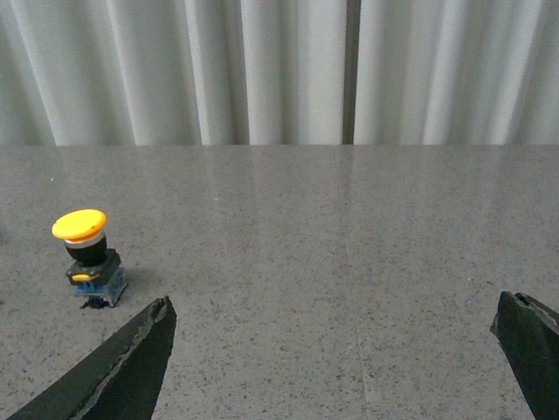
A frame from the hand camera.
Query: distance camera the point at (142, 255)
(Unit: centimeters) Digits only.
Result: 40.4
Query: is the point at (531, 370) behind the point at (236, 98) depth-wise
Result: no
Query: The point at (53, 180) farther than the point at (489, 216) by, in centimeters? Digits only.
Result: 11.2
Query: Would you say the point at (504, 127) lies more than 37 cm from where the camera is?
Result: yes
